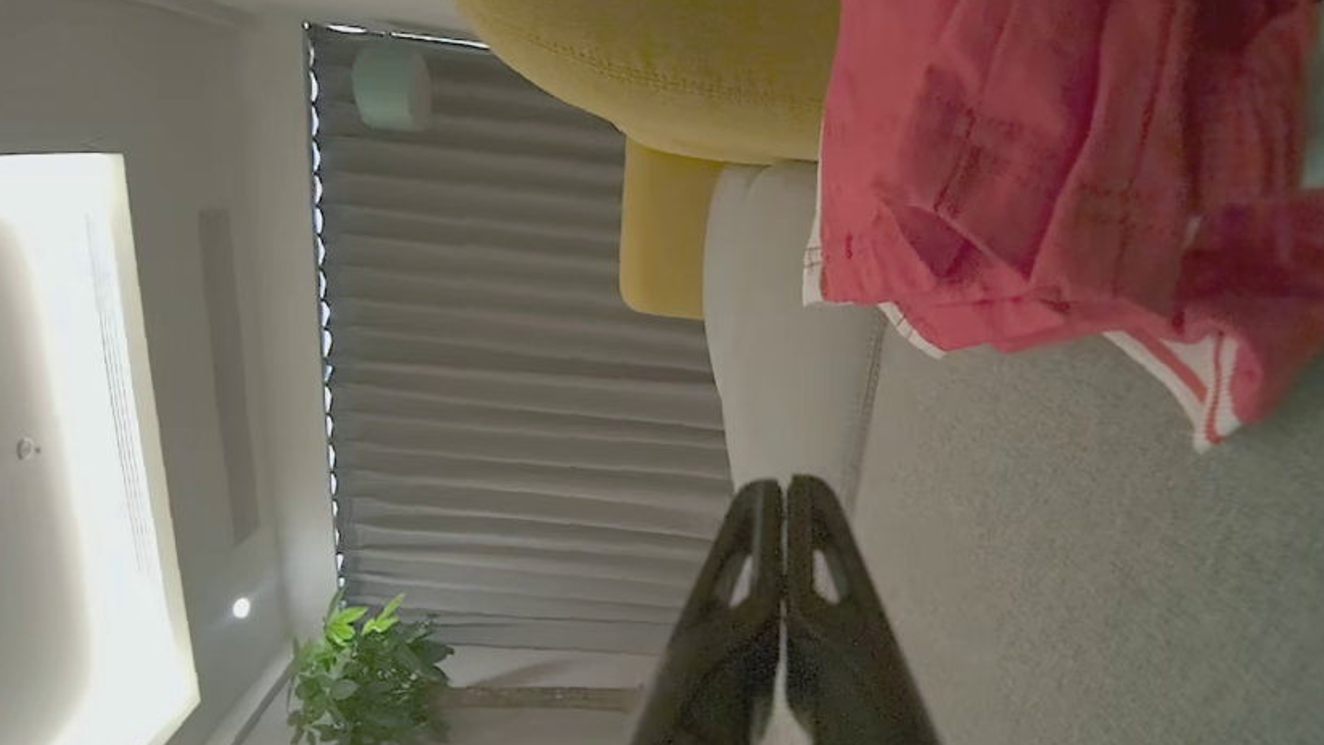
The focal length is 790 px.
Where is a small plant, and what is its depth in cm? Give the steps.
Pixel: (365, 681)
Edges: (299, 744), (435, 624)
Apparent size = √((435 - 299)² + (744 - 624)²) = 181 px
Actual size ≈ 78.1 cm
Distance from the camera = focal length · actual size / apparent size = 790 · 78.1 / 181 = 340.9 cm
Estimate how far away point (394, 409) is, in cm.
388.9
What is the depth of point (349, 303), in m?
3.706
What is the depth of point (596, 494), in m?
4.146
